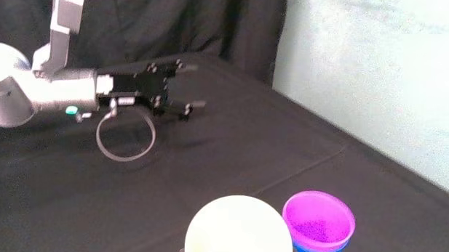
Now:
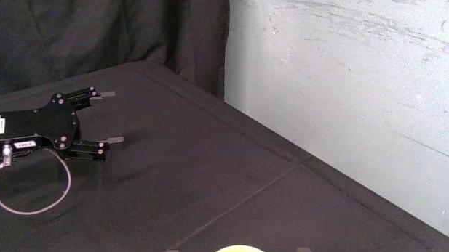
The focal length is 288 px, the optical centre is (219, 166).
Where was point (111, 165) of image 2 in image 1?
[180, 133]
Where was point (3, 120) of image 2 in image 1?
[111, 79]
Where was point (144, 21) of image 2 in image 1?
[207, 15]
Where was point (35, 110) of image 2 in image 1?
[134, 75]
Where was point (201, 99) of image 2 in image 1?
[256, 87]
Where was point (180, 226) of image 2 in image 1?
[243, 185]
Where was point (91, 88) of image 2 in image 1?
[177, 61]
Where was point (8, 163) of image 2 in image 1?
[114, 114]
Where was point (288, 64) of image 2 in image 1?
[337, 63]
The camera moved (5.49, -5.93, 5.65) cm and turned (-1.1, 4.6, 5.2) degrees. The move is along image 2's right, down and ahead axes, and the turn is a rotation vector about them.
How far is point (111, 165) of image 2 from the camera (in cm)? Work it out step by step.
Same point in image 1: (180, 133)
Lens distortion: small
With the camera's turn undone = (180, 133) rotated by (1.1, -4.6, -5.2) degrees = (153, 132)
Shift in x = 153 - 111 = 42 px
Pixels from centre = 153 - 219 = -66 px
Depth = (focal length * move right - pixels from centre * move ahead) / shift = (288 * 5.49 - (-66) * 5.65) / 42 = (1581.12 - (-372.9)) / 42 = 1954.02 / 42 = 46.5 cm
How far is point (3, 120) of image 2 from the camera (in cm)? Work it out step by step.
Same point in image 1: (111, 79)
Lens distortion: small
With the camera's turn undone = (111, 79) rotated by (1.1, -4.6, -5.2) degrees = (75, 81)
Shift in x = 75 - 3 = 72 px
Pixels from centre = 75 - 219 = -144 px
Depth = (focal length * move right - pixels from centre * move ahead) / shift = (288 * 5.49 - (-144) * 5.65) / 72 = (1581.12 - (-813.6)) / 72 = 2394.72 / 72 = 33.3 cm
